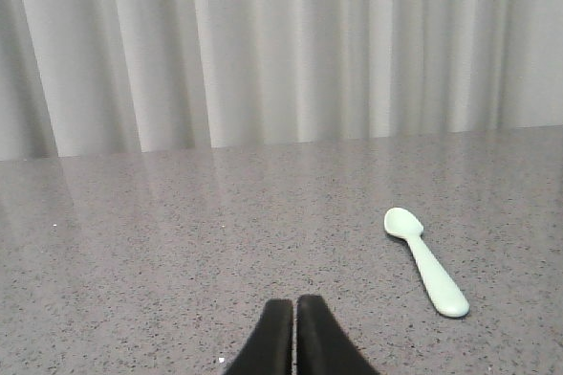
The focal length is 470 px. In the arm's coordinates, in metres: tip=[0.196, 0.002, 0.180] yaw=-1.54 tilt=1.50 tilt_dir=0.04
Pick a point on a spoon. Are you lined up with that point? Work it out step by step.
Spoon: at (425, 260)
Going straight down, the gripper lands: below the image
Offset right in the image: about 0.101 m
Offset up in the image: about 0.217 m
Image right, in the arm's axes = (cos(yaw), sin(yaw)) = (cos(-1.54), sin(-1.54)) = (0.031, -1.000)
Image up, in the arm's axes = (-sin(yaw), cos(yaw)) = (1.000, 0.031)
Move = offset right * image right + offset up * image up = 0.101 * (0.031, -1.000) + 0.217 * (1.000, 0.031) = (0.220, -0.094) m
New position = tip + move = (0.196, 0.002) + (0.220, -0.094) = (0.416, -0.092) m
Length of the move = sqrt(0.220^2 + (-0.094)^2) = 0.239 m
Lined up (within 0.02 m)? 0.239 >= 0.02, so no
